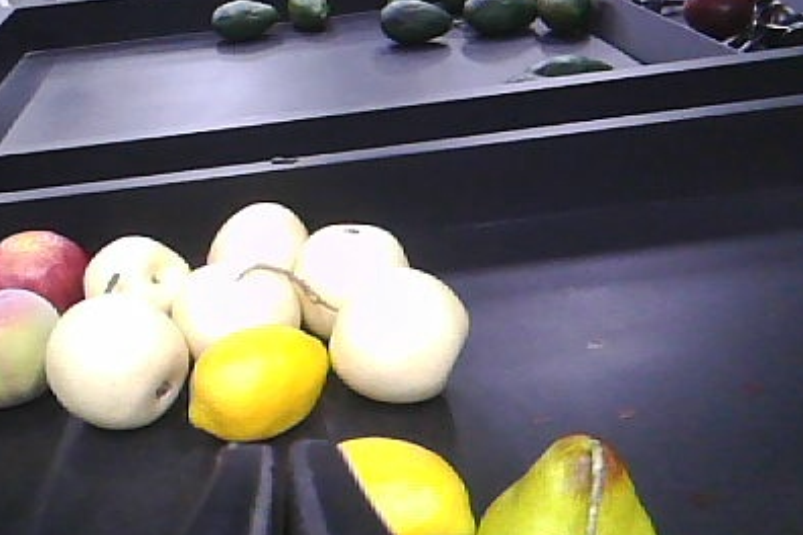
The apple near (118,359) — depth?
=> Roughly 59.2 cm.
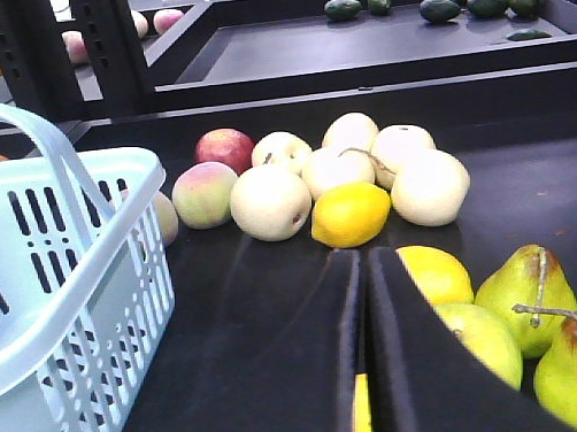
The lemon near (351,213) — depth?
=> Roughly 57.1 cm.
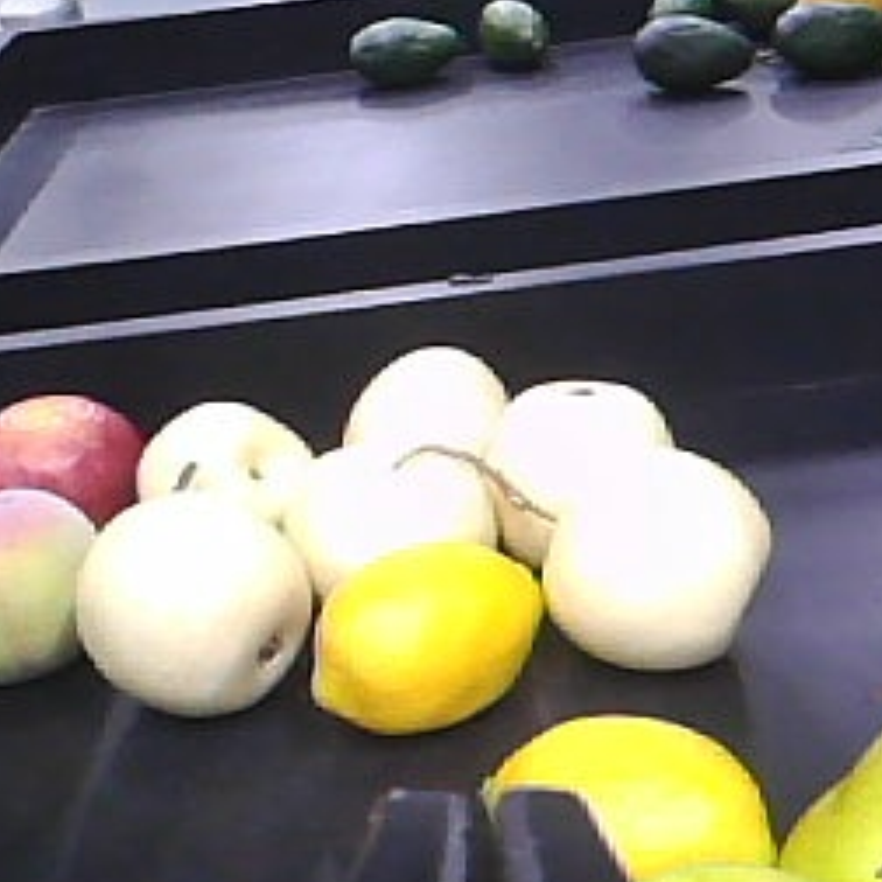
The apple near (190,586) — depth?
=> Roughly 62.2 cm.
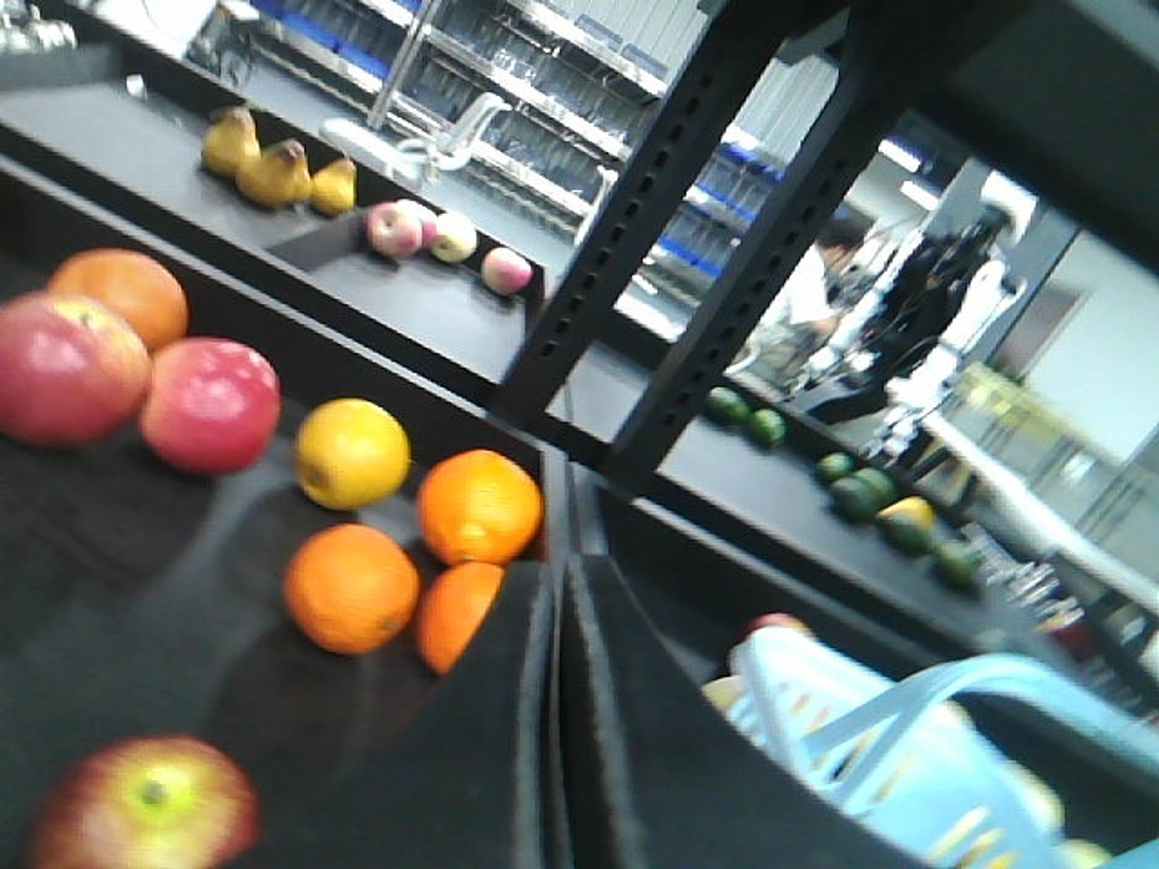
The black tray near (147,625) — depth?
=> Roughly 48.7 cm.
